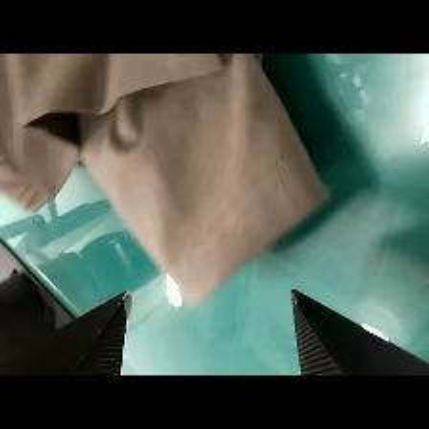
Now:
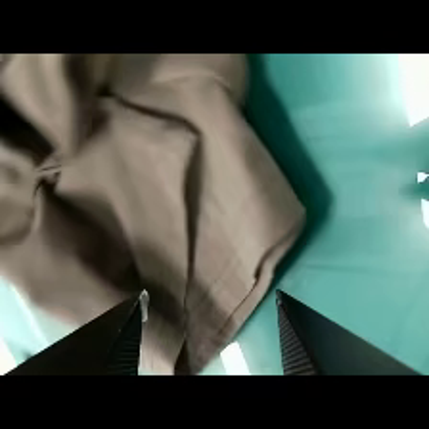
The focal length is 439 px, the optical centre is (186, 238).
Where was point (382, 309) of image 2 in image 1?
out of view
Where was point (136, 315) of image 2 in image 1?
on the gripper
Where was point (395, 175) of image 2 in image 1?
out of view
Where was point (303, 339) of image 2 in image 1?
on the gripper
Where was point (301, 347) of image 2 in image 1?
on the gripper
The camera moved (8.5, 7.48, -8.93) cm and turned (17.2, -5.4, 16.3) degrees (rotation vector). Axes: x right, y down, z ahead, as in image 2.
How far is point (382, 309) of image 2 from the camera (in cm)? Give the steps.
In image 1: out of view, so can't triangulate
Depth ≈ 18.4 cm
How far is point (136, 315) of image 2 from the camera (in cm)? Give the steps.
In image 1: it moves with the camera, so can't triangulate
Depth ≈ 14.9 cm
